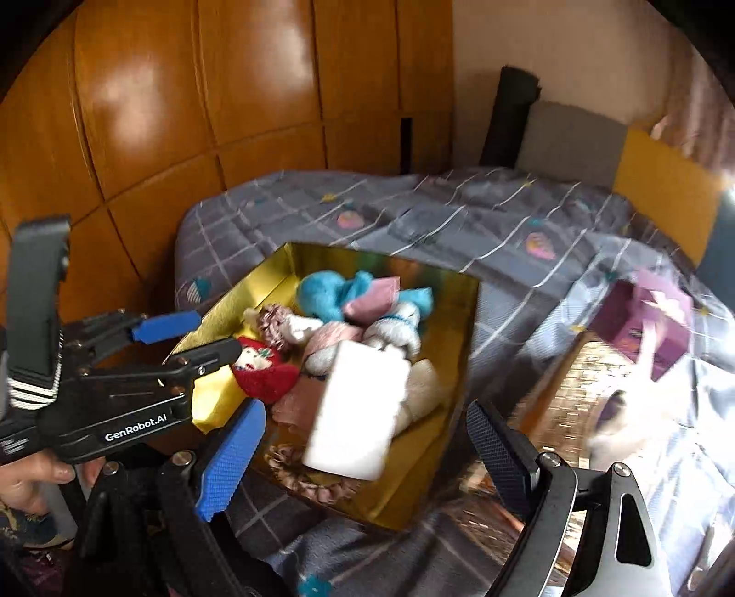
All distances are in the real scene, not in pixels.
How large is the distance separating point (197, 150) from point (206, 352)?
812 mm

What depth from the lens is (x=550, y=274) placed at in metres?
0.388

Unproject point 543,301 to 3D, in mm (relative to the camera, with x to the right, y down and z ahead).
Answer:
(237, -25, 322)

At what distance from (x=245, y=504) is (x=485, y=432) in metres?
0.221

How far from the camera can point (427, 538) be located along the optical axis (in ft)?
0.545

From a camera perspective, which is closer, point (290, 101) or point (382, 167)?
point (290, 101)

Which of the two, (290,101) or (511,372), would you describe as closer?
(511,372)

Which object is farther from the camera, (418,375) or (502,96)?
(502,96)

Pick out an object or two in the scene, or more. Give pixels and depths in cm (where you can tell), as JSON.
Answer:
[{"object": "white sponge", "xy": [356, 408], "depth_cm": 19.1}, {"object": "gold tin", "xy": [459, 367]}]

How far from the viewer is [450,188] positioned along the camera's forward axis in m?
0.594

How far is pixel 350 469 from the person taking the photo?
181 mm

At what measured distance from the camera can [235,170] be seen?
73.5 centimetres

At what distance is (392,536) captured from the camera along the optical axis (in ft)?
0.560

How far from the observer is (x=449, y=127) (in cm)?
113.6

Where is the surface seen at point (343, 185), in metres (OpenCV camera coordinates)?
(-0.060, -0.362, 0.692)

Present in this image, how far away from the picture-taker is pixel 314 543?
0.165 metres

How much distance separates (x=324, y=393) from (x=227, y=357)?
0.232 feet

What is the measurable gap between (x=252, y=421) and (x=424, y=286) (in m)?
0.286
